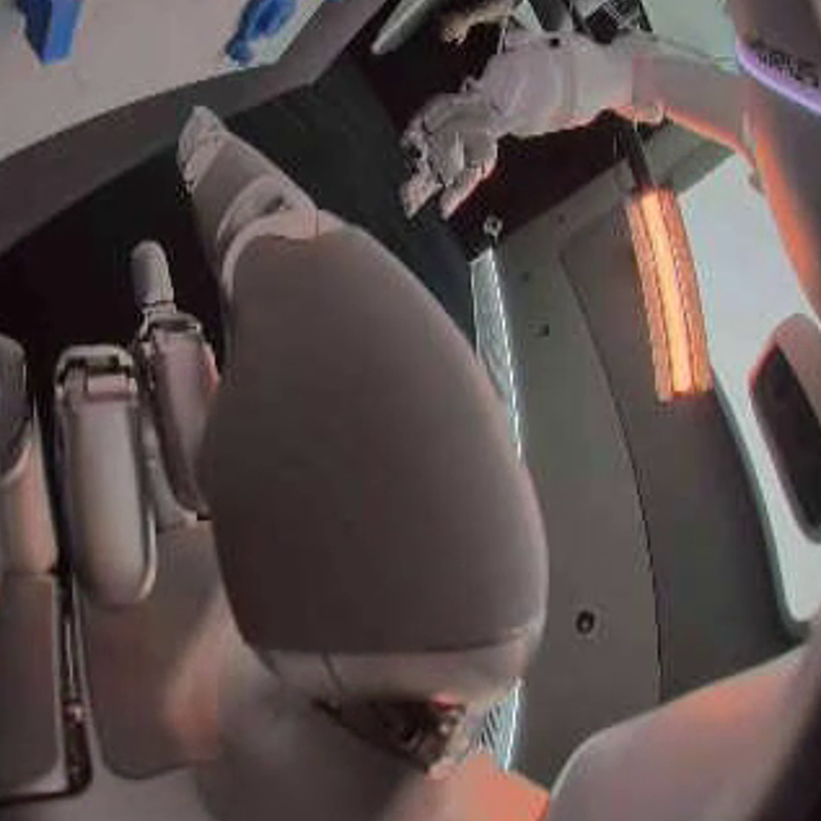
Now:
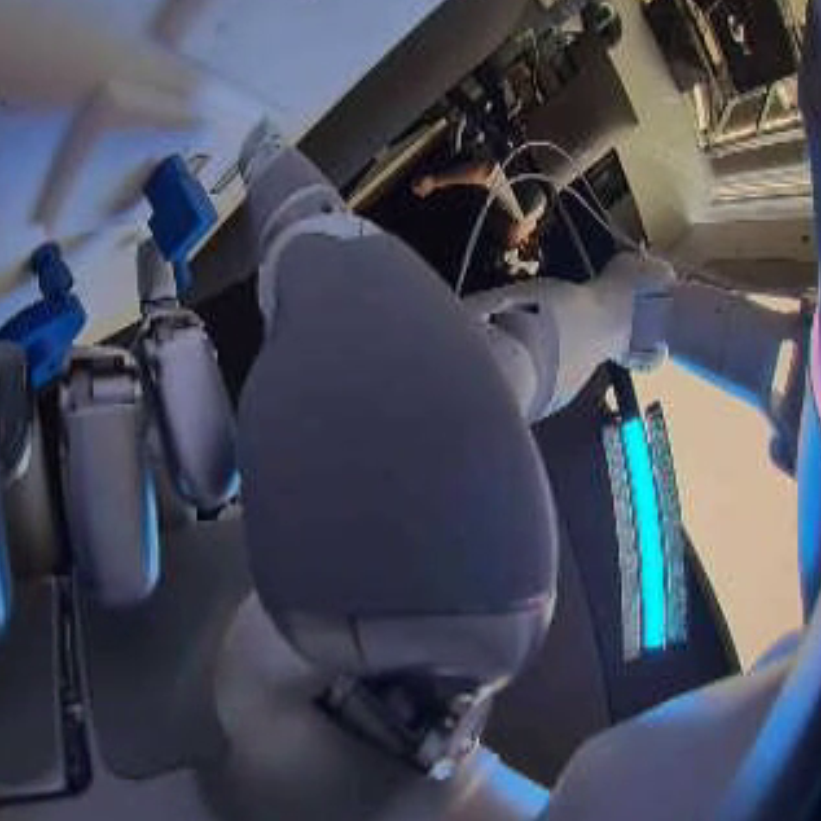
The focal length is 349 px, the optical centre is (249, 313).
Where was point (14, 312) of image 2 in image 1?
out of view
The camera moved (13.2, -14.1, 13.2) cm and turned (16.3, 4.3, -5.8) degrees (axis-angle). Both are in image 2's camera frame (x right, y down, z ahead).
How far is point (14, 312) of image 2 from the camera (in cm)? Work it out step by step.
Same point in image 1: out of view, so can't triangulate
Depth by eye ≈ 14.0 cm
